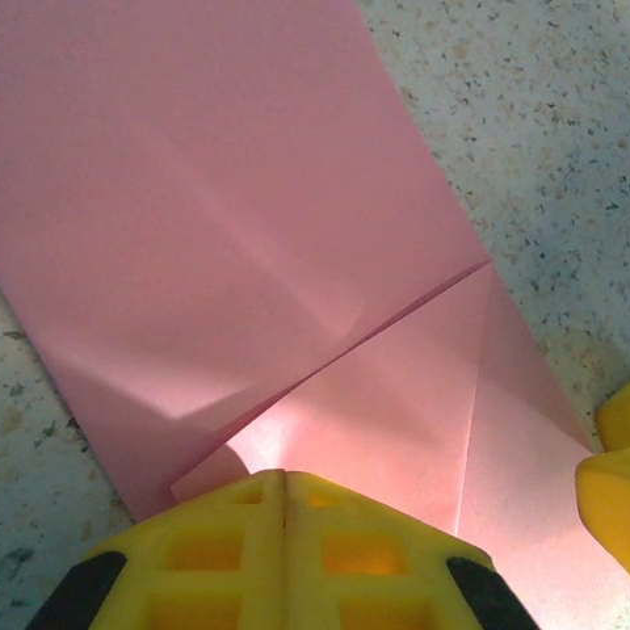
The straight-line distance between the gripper tips and the paper located at (198,223) is 2.1 inches.
